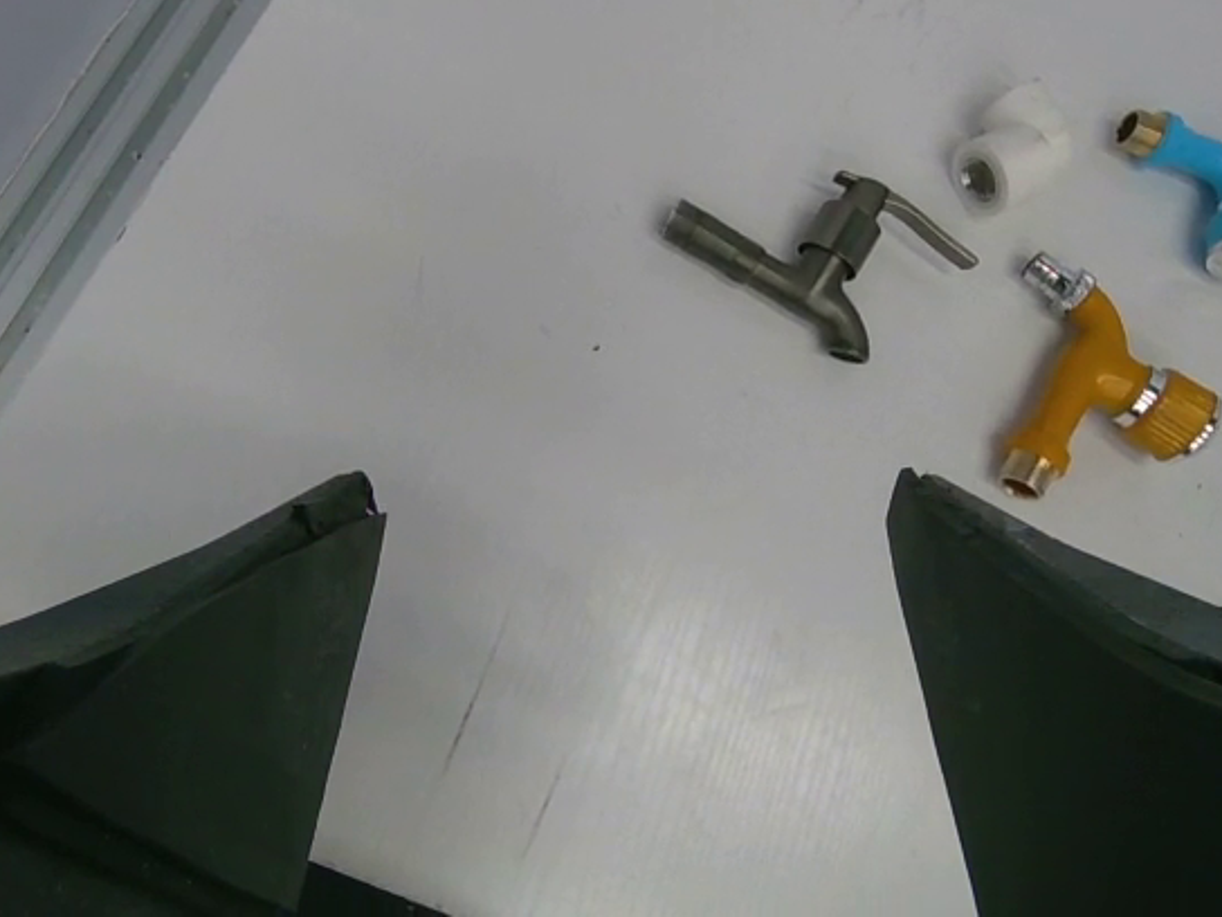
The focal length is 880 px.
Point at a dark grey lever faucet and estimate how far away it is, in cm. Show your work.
Position in the image: (807, 286)
Edges: (779, 302), (865, 178)
Size in the image = sqrt((865 - 779)^2 + (302 - 178)^2) = 151 px
True size: about 6.8 cm
Depth = focal length * true size / size in the image = 880 * 6.8 / 151 = 39.6 cm
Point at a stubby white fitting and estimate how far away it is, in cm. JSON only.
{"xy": [1002, 165], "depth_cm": 39.3}
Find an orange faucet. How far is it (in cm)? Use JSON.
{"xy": [1166, 412], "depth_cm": 38.1}
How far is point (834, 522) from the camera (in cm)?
37.9
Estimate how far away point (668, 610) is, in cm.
35.8
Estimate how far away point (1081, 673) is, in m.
0.085
